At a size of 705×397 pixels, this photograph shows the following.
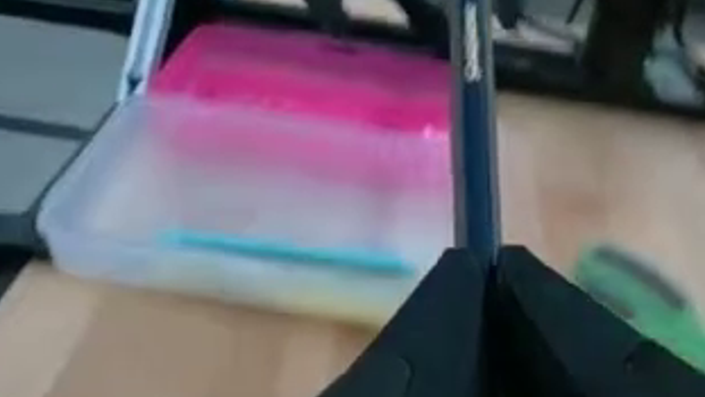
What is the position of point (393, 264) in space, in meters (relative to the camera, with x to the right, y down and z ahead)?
(0.022, 0.035, 0.396)

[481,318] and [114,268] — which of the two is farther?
[114,268]

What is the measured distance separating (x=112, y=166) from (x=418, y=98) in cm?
22.0

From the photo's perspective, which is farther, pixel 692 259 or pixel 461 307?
pixel 692 259

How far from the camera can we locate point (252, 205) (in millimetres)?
440

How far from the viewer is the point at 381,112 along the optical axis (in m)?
0.51

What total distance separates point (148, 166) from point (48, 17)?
0.802ft

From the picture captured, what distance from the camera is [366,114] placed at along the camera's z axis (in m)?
0.51

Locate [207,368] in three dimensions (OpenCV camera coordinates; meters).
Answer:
(-0.065, 0.076, 0.343)

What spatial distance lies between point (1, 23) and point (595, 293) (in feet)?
7.96

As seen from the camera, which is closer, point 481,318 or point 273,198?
point 481,318

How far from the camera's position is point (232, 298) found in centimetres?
37.8

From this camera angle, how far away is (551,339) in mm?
75

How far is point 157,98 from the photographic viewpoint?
478 mm

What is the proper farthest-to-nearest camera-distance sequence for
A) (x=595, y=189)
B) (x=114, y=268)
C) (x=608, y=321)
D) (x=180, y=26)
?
(x=180, y=26) → (x=595, y=189) → (x=114, y=268) → (x=608, y=321)

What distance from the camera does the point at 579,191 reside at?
49.5cm

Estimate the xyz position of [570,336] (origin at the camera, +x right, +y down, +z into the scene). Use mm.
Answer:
(22, 14, 75)

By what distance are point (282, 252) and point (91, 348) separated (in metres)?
0.10

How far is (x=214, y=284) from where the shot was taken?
37.7 cm

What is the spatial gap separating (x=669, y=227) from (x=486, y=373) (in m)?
0.43

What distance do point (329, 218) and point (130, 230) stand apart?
111 mm

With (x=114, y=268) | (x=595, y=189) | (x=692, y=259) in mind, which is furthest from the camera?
(x=595, y=189)

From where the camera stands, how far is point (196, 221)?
1.386ft
